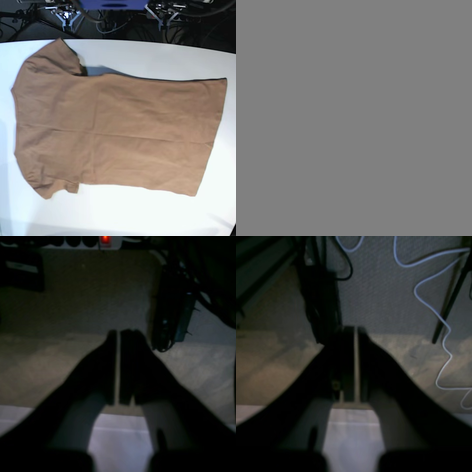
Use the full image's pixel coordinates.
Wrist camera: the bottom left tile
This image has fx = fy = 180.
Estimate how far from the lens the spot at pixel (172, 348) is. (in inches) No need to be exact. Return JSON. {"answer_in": 29}
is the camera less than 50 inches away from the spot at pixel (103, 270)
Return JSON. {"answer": true}
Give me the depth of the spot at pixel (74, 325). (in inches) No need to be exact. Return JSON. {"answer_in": 28}
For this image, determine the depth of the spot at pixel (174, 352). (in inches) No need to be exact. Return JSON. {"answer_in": 30}
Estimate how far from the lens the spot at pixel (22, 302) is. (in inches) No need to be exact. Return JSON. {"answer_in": 26}
